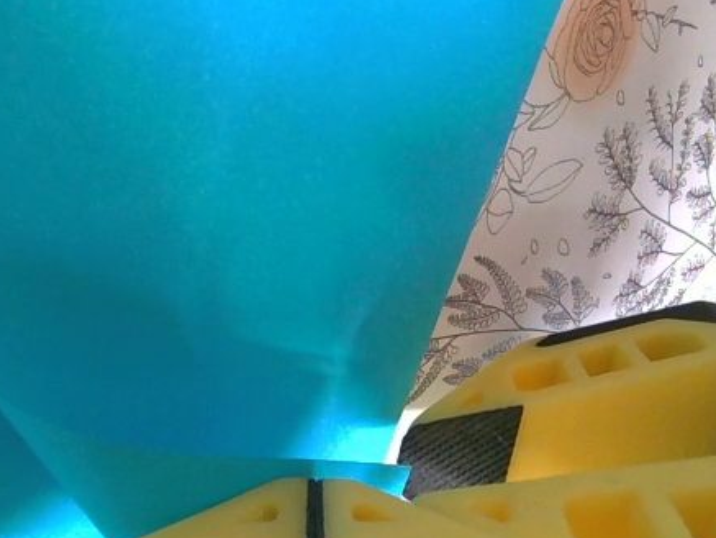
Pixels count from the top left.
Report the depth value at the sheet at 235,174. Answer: 9.0cm
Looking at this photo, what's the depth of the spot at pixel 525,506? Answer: 9.1cm
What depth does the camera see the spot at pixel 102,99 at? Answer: 7.4cm
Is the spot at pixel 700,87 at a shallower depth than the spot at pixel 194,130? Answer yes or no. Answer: No
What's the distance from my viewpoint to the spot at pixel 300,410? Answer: 11.6cm
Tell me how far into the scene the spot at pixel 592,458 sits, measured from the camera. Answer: 11.9cm
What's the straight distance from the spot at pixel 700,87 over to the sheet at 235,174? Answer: 14.6cm
